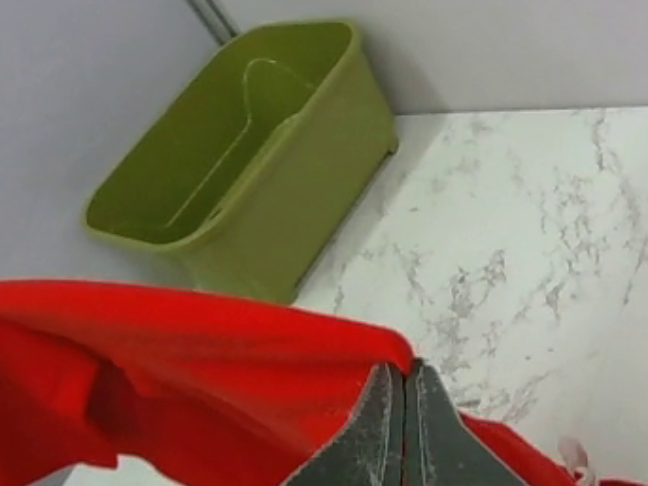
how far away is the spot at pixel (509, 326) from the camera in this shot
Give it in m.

0.715

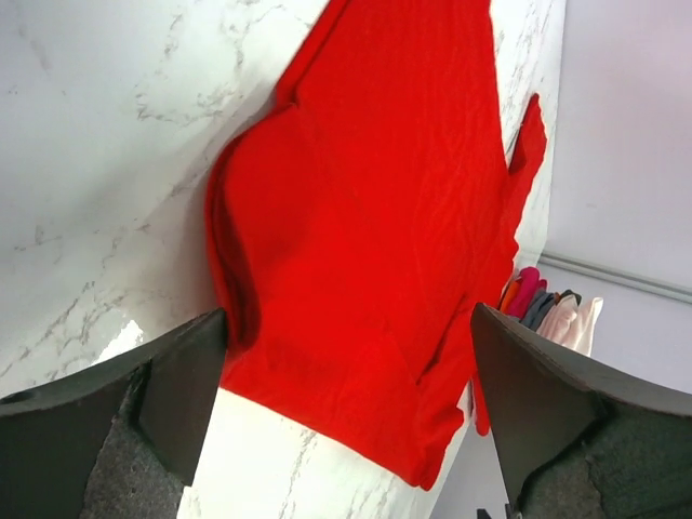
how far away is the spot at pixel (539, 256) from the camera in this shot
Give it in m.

0.974

